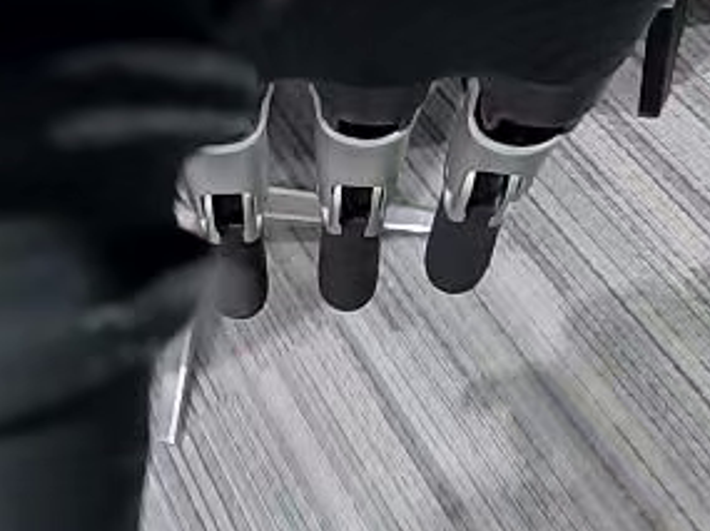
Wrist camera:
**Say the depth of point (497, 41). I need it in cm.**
7.1 centimetres

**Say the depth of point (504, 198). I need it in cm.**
16.0 centimetres

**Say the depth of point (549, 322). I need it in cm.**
61.2 centimetres

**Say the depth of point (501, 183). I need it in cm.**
15.1 centimetres

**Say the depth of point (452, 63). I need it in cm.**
7.4 centimetres

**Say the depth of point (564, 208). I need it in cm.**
64.5 centimetres

